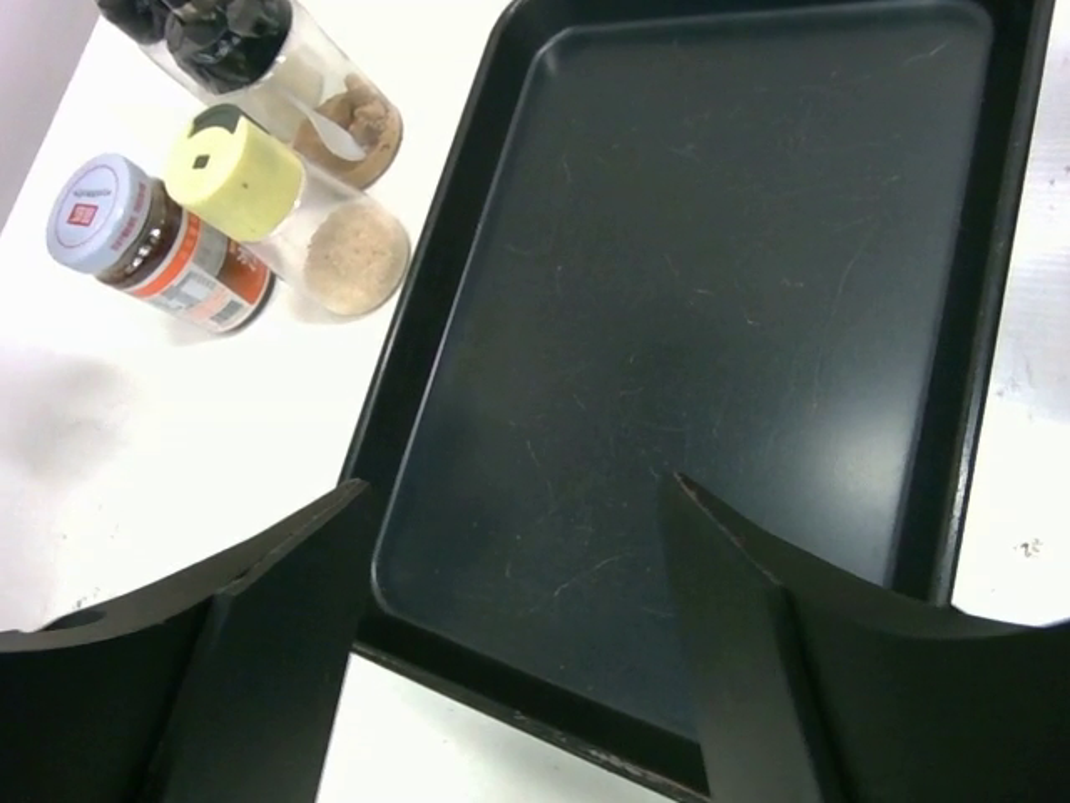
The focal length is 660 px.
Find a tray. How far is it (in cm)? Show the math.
Location: (711, 258)
Opposite edges: (398, 316), (979, 420)
Apparent span = √((979 − 398)² + (420 − 316)²) = 590 px
Actual span ≈ 23.7 cm
Depth = focal length × actual span / apparent span = 660 × 23.7 / 590 = 26.5 cm
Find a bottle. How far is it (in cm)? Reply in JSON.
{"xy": [117, 230], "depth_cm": 30.7}
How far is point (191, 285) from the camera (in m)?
0.346
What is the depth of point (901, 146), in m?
0.261
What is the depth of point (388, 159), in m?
0.374
